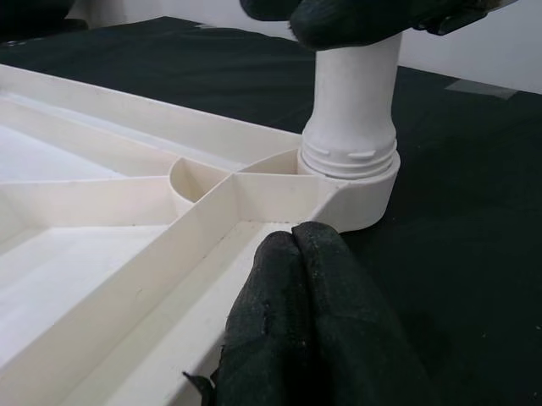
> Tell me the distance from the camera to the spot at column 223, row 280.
17.3 centimetres
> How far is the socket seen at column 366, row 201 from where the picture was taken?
20.1 centimetres
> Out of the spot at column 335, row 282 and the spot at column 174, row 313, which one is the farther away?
the spot at column 174, row 313
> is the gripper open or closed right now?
It looks open, with a gap between the dark fingers.
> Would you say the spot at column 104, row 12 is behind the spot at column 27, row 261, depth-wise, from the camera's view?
yep
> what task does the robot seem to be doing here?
It looks like a white leg is being fitted to the corner of a white tabletop-like panel.
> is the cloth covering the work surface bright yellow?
No, it's dark.
